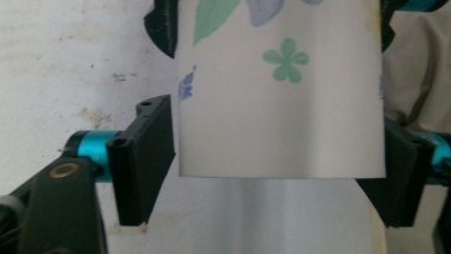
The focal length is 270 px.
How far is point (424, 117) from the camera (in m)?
0.334
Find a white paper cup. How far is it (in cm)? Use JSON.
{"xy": [278, 51], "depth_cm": 5.3}
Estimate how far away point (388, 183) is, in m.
0.072
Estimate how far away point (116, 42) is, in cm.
18.7
